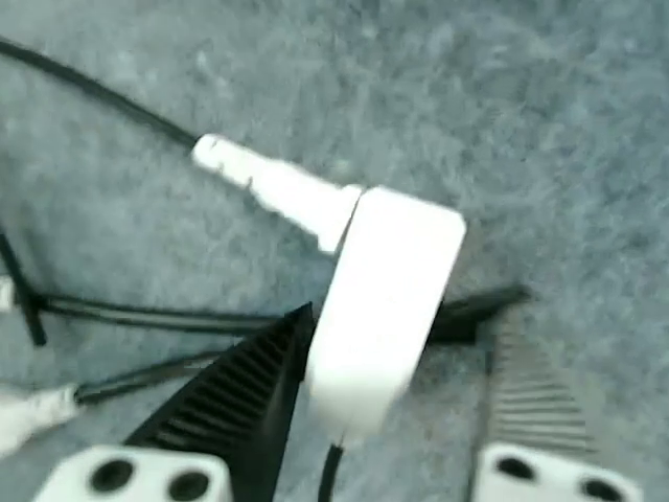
In this image, the depth of the white socket seen at column 383, row 294 is roughly 100 millimetres.
The point at column 137, row 191 sits 122 millimetres from the camera.
Measured from the camera, the closer of the point at column 211, row 168 and the point at column 576, row 427 is the point at column 576, row 427.
From where the picture was taken, the point at column 640, row 152 is about 103 millimetres away.
The point at column 434, row 254 sits 97 millimetres from the camera.
